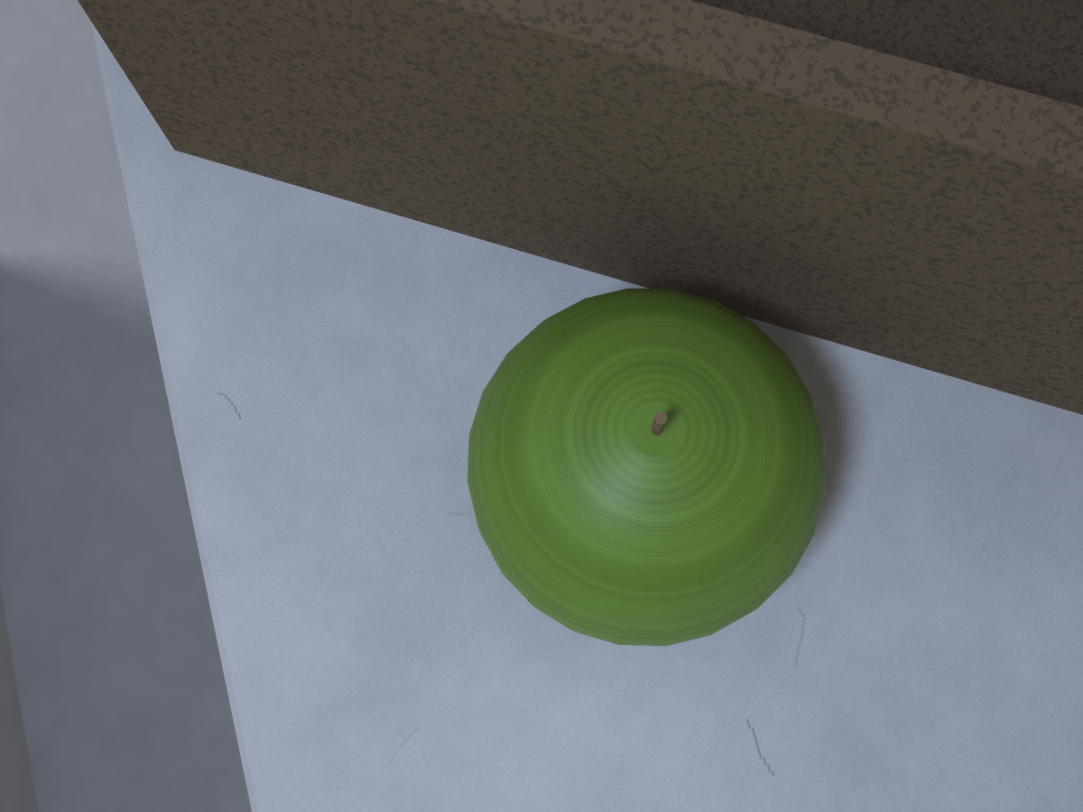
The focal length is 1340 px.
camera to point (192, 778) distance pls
The depth is 110.0 centimetres.
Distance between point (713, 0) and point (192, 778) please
Estimated: 90.1 centimetres.
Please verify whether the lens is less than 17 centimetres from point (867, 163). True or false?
false
